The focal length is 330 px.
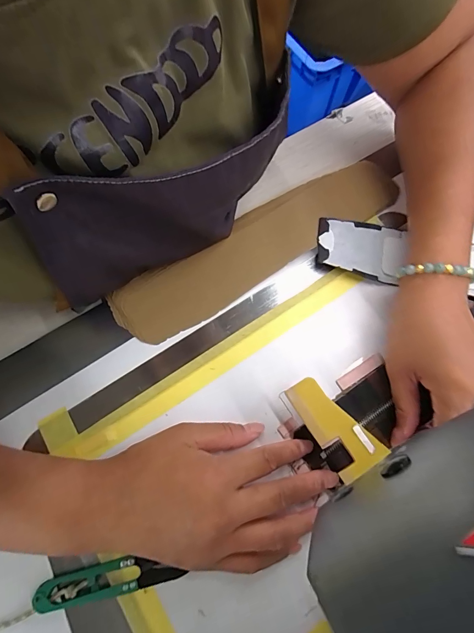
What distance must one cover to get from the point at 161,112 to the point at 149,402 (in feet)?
0.693

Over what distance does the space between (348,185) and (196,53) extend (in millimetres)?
198

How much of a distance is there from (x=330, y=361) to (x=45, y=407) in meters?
0.239

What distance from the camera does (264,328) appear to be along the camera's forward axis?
0.975 ft

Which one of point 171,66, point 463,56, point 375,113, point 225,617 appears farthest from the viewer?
point 375,113

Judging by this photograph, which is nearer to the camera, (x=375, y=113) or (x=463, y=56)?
(x=463, y=56)

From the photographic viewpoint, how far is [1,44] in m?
0.141

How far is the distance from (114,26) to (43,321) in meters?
0.233

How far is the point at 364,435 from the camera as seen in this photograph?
0.797ft

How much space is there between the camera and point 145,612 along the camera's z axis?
0.768ft

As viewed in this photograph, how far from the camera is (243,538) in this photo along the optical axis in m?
0.215

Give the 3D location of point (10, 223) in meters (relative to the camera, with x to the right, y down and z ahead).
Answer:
(-0.135, -0.056, 0.199)

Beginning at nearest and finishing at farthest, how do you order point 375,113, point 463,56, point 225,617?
point 225,617
point 463,56
point 375,113

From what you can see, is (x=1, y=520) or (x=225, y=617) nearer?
(x=1, y=520)

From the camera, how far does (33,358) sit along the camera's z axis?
31.1cm

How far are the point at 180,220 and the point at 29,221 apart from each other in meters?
0.091

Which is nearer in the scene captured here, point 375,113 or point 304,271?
point 304,271

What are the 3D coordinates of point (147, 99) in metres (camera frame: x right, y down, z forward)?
(-0.053, -0.127, 0.196)

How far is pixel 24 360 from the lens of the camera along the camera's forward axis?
31.1 centimetres

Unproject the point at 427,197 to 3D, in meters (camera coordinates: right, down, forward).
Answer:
(0.159, -0.099, 0.278)

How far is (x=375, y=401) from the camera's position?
274mm

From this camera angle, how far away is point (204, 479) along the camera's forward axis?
21.2cm

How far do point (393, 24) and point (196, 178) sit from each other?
0.195 metres
